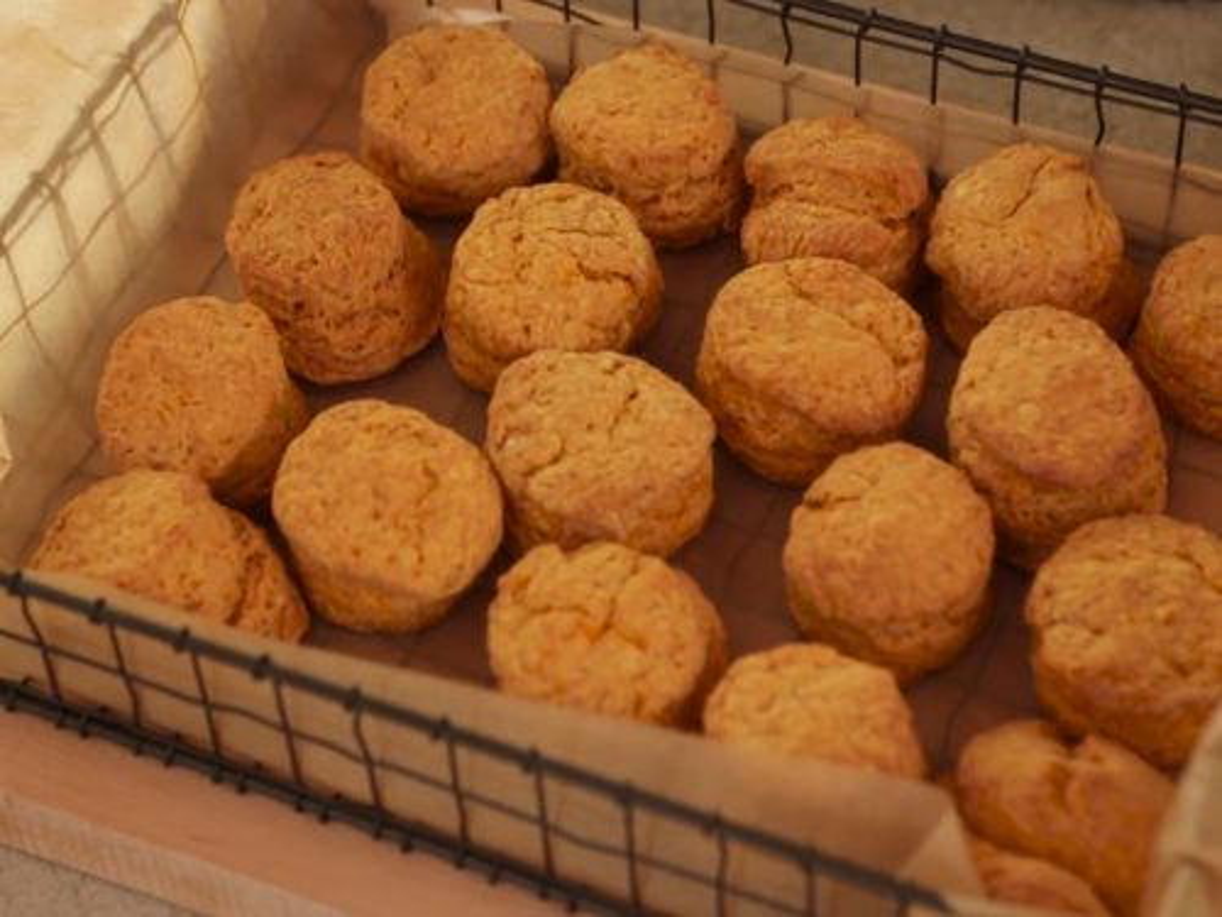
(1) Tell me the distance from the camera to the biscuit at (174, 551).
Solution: 77.4 cm.
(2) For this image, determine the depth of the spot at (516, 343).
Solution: 82.2 cm.
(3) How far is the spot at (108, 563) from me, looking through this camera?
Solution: 77.2 cm.
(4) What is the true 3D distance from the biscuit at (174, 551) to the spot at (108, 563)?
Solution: 1.6 cm.
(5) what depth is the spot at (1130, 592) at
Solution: 75.3 cm.
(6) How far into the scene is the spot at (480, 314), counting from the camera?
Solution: 82.4 cm.
